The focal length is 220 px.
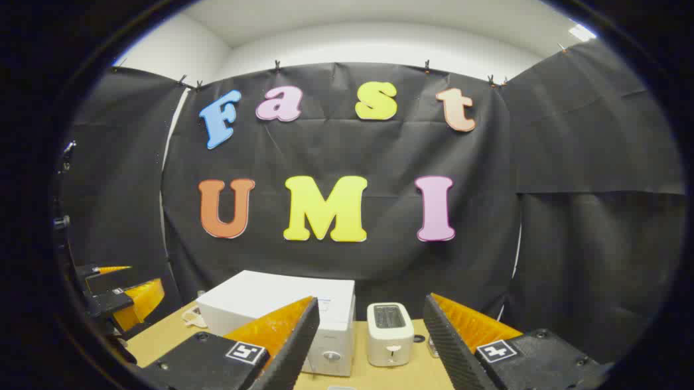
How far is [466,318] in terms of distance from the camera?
0.288 ft

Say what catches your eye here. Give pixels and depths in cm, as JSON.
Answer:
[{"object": "microwave oven", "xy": [280, 301], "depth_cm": 46.1}]

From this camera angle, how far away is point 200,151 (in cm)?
90.7

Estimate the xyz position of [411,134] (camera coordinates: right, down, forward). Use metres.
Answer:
(0.284, -0.320, 0.892)

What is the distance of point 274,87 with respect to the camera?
3.047ft

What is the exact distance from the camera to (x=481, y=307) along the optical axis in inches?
27.88

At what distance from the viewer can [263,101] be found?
922mm

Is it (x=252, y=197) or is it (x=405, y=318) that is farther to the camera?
(x=252, y=197)

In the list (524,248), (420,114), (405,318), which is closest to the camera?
(405,318)

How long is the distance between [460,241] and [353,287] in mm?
521

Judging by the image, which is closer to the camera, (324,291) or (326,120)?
(324,291)

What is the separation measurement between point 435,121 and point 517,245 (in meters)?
0.770

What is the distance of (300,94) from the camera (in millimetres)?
941

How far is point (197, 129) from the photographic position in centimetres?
92.3

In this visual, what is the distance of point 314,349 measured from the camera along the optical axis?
13.56 inches

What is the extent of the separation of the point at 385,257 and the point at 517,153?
839 mm

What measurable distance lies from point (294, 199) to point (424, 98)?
2.749 feet

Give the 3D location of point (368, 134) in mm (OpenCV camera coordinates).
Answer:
(93, -311, 919)
